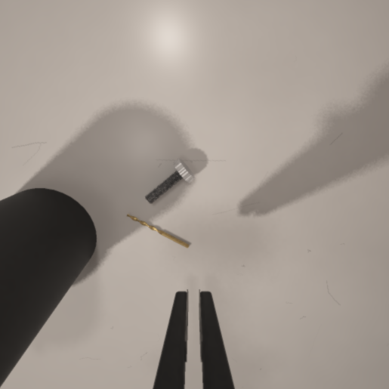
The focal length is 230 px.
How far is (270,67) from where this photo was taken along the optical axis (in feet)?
0.53

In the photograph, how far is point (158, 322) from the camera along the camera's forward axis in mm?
227

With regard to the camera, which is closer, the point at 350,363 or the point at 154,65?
the point at 154,65

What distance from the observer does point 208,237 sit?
7.88 inches

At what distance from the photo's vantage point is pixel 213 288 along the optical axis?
21.6 cm

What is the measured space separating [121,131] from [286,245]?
165 millimetres

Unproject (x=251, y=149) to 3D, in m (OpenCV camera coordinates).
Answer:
(0.043, -0.034, 0.178)

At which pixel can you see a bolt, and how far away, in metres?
[170, 180], 0.171 metres

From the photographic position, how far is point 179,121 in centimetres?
17.0

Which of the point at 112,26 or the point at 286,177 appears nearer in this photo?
the point at 112,26

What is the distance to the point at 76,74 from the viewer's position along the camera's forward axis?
0.520 feet

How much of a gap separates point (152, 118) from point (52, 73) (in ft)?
0.24

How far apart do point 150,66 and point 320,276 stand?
8.89 inches

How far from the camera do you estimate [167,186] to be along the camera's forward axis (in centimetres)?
17.2

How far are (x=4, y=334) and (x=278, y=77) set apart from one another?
0.21 meters

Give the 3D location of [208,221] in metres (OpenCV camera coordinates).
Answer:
(0.011, 0.022, 0.196)

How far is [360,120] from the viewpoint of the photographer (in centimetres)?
17.3

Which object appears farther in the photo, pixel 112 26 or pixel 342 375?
pixel 342 375

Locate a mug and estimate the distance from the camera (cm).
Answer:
[26,273], 11.8 cm
